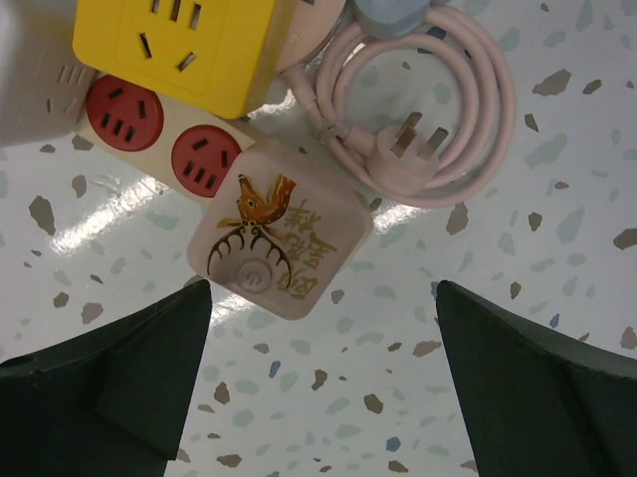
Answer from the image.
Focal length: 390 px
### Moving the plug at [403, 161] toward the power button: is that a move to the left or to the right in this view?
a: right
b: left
b

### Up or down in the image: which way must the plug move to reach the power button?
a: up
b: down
b

